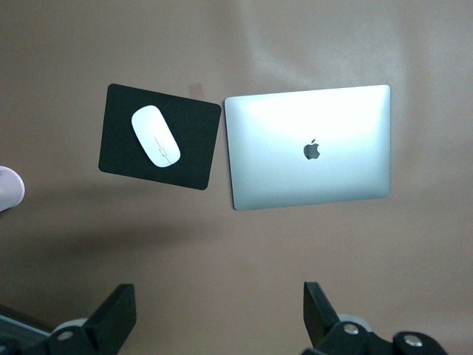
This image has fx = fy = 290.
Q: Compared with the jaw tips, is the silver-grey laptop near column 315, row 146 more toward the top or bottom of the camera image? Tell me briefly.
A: The silver-grey laptop near column 315, row 146 is closer to the top edge than the jaw tips.
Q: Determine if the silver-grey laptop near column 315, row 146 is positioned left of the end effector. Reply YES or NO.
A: NO
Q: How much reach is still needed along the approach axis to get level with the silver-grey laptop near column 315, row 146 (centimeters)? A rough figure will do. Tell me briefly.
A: It's 38 cm.
